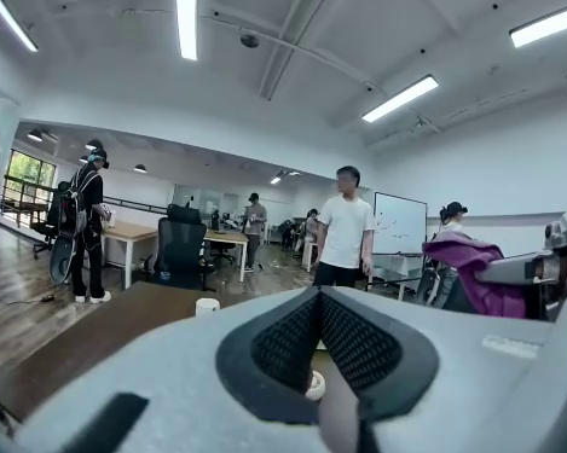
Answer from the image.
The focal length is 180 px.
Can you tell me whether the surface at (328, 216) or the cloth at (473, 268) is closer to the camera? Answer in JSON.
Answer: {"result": "cloth at (473, 268)"}
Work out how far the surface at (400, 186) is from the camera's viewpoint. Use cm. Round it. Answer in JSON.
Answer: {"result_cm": 323}
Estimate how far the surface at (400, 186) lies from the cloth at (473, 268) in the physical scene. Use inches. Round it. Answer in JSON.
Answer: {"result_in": 153}
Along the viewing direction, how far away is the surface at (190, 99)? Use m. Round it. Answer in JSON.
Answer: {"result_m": 2.69}
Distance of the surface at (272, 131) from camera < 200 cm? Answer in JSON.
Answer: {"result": false}
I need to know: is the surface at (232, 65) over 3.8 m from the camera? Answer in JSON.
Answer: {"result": false}
